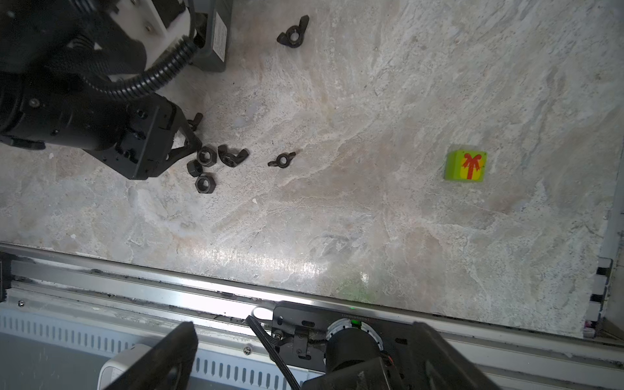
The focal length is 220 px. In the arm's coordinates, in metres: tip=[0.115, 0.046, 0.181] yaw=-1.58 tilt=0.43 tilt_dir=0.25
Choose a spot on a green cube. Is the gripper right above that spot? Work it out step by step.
Green cube: pixel (468, 166)
Where the gripper would land: (321, 241)
Offset right in the picture ~ 0.153 m
Offset up in the picture ~ 0.082 m
Picture right, in the arm's axes = (cos(yaw), sin(yaw)) = (cos(-1.58), sin(-1.58)) = (-0.009, -1.000)
Picture up, in the arm's axes = (-sin(yaw), cos(yaw)) = (1.000, -0.009)
Move = offset right * picture right + offset up * picture up = 0.153 * (-0.009, -1.000) + 0.082 * (1.000, -0.009) = (0.081, -0.154) m
Goal = tip + move = (0.115, 0.046) + (0.081, -0.154) = (0.196, -0.108) m
Length of the move = sqrt(0.081**2 + (-0.154)**2) = 0.174 m
Lined up (within 0.02 m)? 0.174 >= 0.02, so no
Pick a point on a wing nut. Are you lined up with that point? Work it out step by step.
Wing nut: pixel (293, 33)
Where the gripper would land: (321, 241)
Offset right in the picture ~ -0.034 m
Offset up in the picture ~ 0.232 m
Picture right, in the arm's axes = (cos(yaw), sin(yaw)) = (cos(-1.58), sin(-1.58)) = (-0.009, -1.000)
Picture up, in the arm's axes = (-sin(yaw), cos(yaw)) = (1.000, -0.009)
Move = offset right * picture right + offset up * picture up = -0.034 * (-0.009, -1.000) + 0.232 * (1.000, -0.009) = (0.232, 0.032) m
Goal = tip + move = (0.115, 0.046) + (0.232, 0.032) = (0.347, 0.078) m
Length of the move = sqrt(0.232**2 + 0.032**2) = 0.234 m
Lined up (within 0.02 m)? 0.234 >= 0.02, so no
